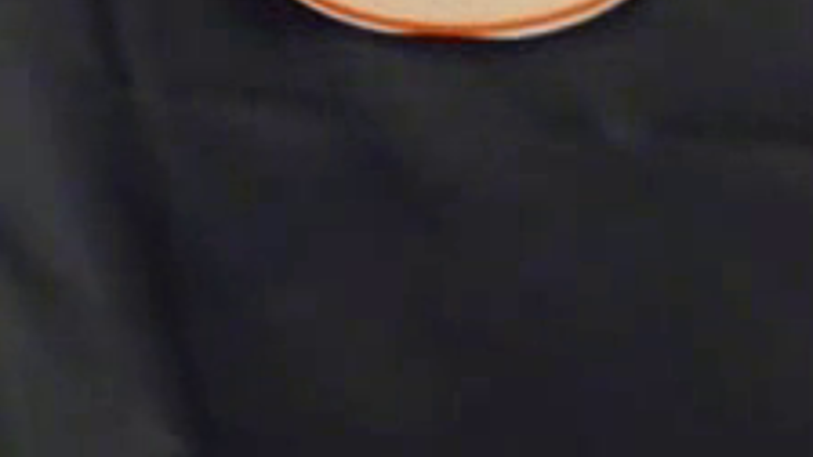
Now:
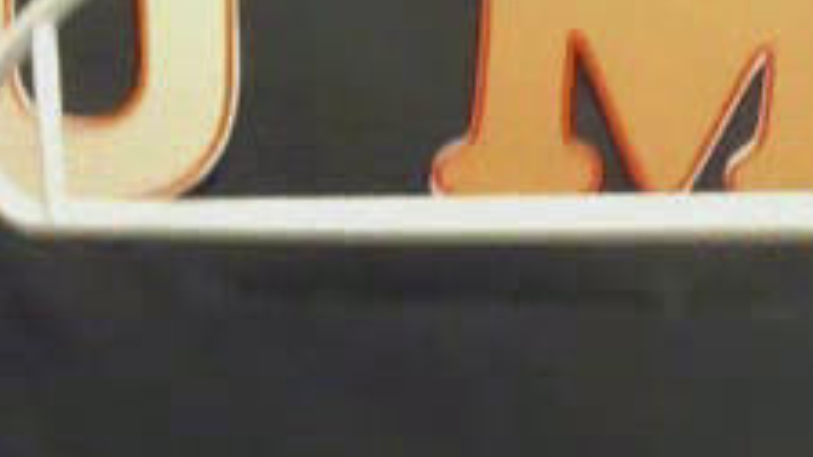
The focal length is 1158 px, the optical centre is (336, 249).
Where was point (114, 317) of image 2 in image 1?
[483, 169]
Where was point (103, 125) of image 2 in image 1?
out of view
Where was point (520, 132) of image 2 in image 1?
out of view
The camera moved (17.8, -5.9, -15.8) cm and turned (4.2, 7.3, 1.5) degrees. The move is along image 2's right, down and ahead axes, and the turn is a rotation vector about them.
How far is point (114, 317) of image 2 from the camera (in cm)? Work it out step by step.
Same point in image 1: (483, 169)
Lens distortion: too large to triangulate
Depth by eye: about 85.6 cm
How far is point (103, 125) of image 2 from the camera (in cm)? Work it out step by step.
Same point in image 1: out of view, so can't triangulate
Depth by eye: about 79.6 cm
